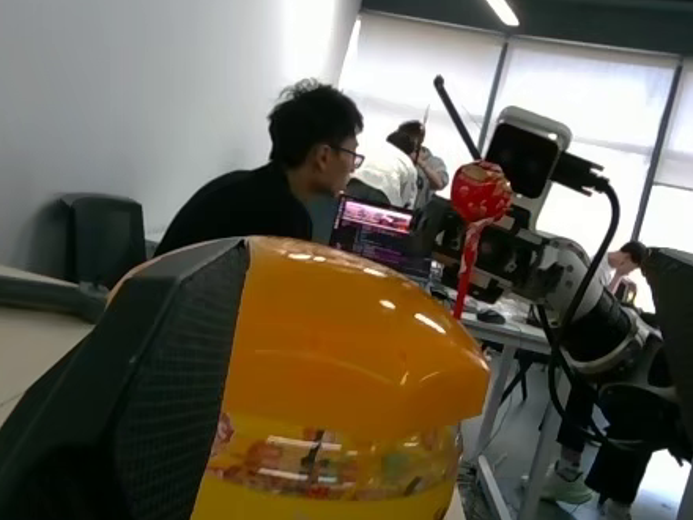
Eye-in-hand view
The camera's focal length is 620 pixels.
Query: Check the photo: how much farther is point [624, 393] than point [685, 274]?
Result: 35.9 centimeters farther.
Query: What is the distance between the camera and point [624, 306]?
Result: Somewhere near 47.0 centimeters.
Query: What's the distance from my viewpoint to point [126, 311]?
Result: It's 7.1 centimeters away.
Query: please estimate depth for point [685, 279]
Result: That's 8.8 centimeters.
